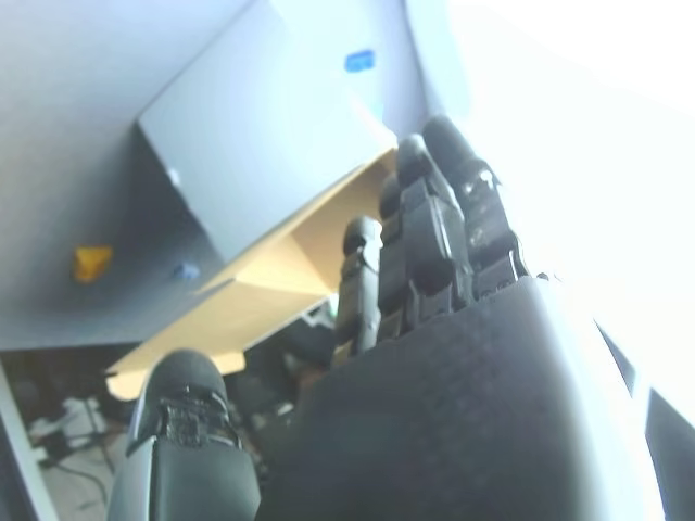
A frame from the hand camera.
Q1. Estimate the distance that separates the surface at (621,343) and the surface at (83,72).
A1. Approximately 632 millimeters

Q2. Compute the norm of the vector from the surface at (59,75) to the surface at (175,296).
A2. Approximately 371 millimeters

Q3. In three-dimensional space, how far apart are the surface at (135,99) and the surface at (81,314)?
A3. Approximately 314 millimeters

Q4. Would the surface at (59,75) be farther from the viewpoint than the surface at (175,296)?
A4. No

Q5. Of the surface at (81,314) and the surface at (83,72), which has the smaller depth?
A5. The surface at (83,72)

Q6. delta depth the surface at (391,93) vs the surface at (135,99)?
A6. Approximately 176 millimeters

